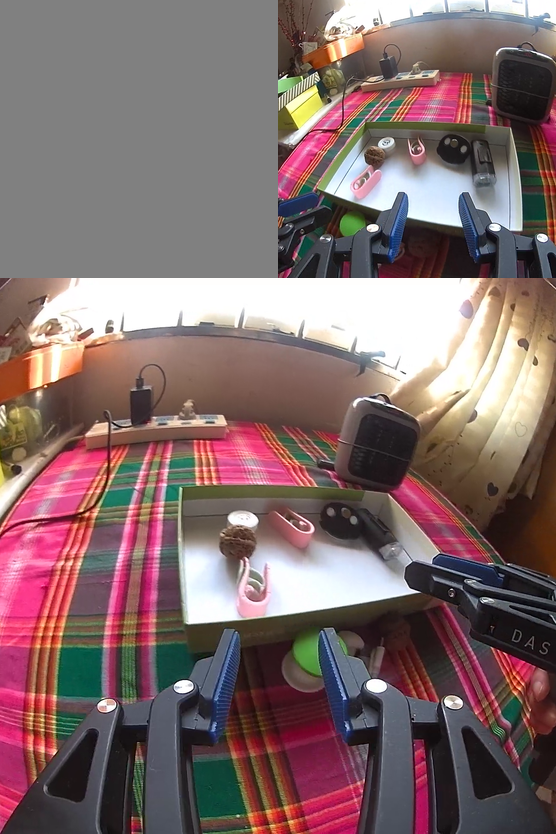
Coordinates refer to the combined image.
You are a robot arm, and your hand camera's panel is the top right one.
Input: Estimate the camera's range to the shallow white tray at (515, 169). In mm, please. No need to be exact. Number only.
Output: 168
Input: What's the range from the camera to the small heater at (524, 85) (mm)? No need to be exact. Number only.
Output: 217
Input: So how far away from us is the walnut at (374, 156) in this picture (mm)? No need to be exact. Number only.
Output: 218
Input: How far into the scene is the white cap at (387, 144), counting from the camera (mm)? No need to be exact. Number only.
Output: 239
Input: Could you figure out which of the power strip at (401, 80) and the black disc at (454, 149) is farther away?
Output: power strip
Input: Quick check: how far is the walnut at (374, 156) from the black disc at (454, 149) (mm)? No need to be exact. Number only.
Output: 111
